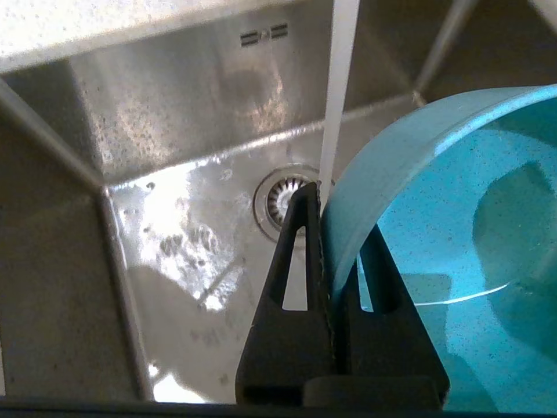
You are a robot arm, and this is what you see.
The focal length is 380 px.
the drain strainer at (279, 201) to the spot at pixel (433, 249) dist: 35 centimeters.
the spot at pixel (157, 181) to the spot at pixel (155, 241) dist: 8 centimeters.
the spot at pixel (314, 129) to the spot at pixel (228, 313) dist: 27 centimeters.
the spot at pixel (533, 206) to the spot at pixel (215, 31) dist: 30 centimeters.
